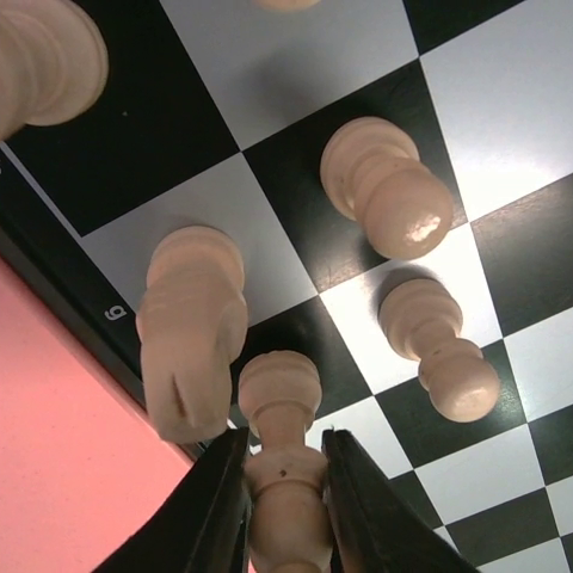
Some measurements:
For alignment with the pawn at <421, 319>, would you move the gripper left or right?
right

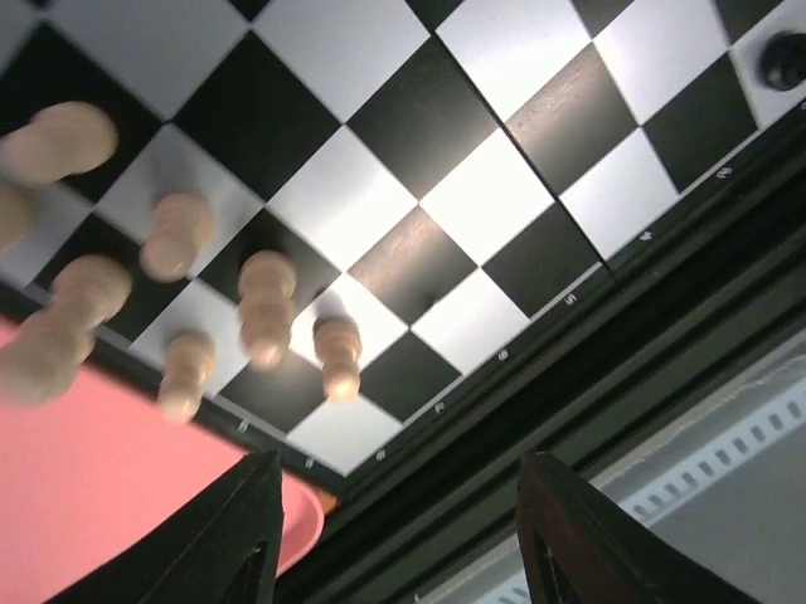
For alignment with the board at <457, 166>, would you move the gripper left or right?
right

